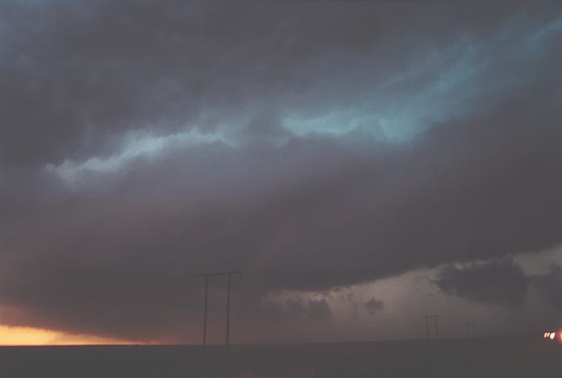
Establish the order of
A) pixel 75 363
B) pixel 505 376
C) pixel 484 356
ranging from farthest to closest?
pixel 484 356 → pixel 75 363 → pixel 505 376

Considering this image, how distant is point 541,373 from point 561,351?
78.7 ft

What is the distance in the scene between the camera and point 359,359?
7288 centimetres

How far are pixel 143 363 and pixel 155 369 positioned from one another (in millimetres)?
5508

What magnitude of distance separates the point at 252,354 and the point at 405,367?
20988mm

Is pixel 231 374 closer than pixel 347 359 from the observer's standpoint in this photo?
Yes

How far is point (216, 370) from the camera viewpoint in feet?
199

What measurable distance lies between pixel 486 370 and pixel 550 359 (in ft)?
56.0

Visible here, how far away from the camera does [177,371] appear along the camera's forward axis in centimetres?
5841

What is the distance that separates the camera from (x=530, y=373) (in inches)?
2186

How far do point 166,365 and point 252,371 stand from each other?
418 inches

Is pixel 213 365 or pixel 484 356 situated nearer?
pixel 213 365

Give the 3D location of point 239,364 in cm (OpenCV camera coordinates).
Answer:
(-494, 2069, 6375)

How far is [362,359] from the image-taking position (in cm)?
7288

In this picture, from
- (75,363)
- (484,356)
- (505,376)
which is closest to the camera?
(505,376)

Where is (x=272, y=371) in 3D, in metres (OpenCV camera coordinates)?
(-0.97, 19.93, 58.97)

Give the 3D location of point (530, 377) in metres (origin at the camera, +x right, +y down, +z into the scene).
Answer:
(24.11, 18.20, 52.25)

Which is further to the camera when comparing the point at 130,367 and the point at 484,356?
the point at 484,356

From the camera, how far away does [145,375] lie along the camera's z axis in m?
53.9

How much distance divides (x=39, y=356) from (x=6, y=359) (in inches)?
256

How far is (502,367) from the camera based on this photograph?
205 ft

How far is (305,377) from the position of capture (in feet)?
174

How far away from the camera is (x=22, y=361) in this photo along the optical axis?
220 ft
